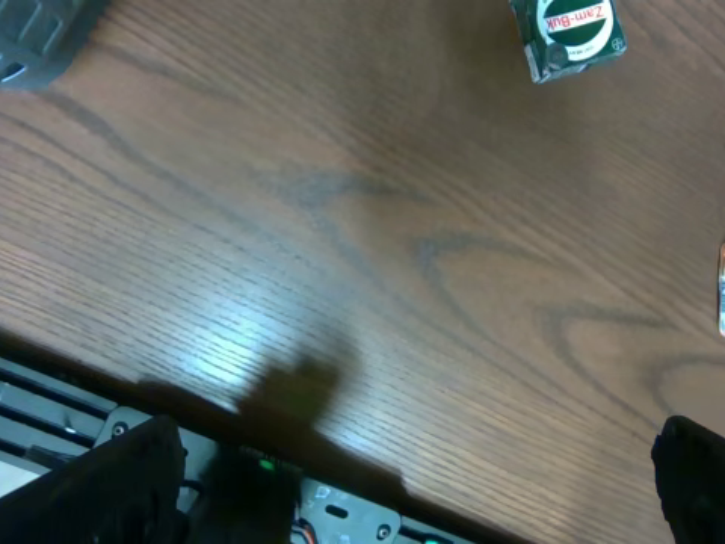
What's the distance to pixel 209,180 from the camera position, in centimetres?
33.6
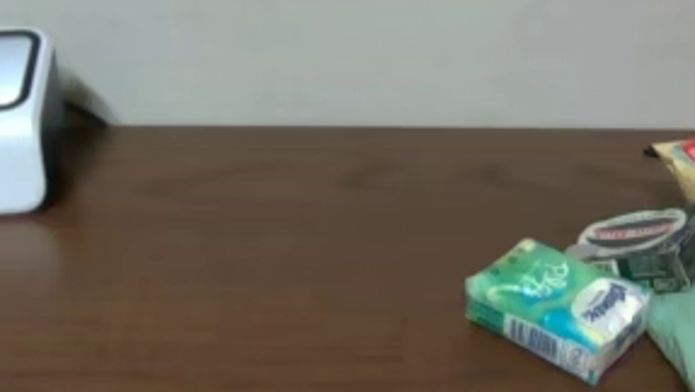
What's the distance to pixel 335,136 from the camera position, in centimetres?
60.0
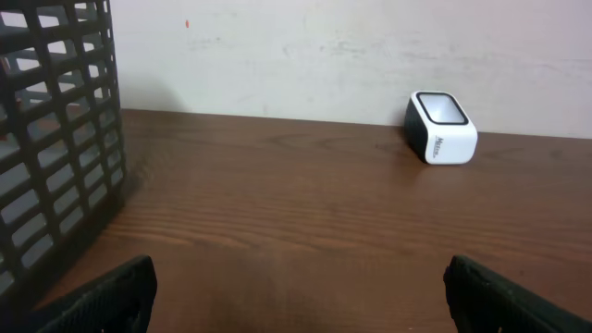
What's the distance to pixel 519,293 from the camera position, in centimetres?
6.7
